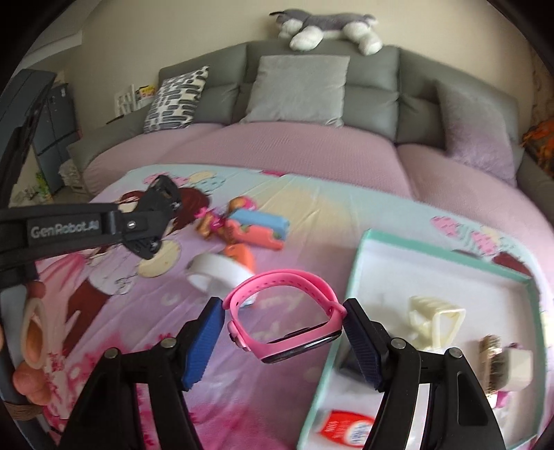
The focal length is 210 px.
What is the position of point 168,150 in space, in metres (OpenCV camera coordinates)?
(-0.427, -0.358, 0.669)

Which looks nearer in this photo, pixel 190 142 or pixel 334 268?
pixel 334 268

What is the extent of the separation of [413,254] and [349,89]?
85.7cm

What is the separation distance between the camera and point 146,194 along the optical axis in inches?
5.61

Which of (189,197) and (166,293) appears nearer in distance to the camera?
(166,293)

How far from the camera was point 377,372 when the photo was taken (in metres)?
0.062

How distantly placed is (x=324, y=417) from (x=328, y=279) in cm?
13.6

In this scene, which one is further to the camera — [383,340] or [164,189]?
[164,189]

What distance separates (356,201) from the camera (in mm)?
318

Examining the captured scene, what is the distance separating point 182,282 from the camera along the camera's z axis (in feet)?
0.719

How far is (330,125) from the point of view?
27.25 inches

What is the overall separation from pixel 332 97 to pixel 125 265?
83.9cm

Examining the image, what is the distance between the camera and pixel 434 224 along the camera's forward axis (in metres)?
0.275

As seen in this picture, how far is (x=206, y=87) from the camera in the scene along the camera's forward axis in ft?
2.961

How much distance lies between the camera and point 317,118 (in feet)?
2.262

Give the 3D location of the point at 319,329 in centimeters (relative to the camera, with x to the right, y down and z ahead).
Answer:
(2.0, 4.3, 10.1)

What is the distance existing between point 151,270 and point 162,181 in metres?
0.133

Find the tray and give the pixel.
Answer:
(360, 263)
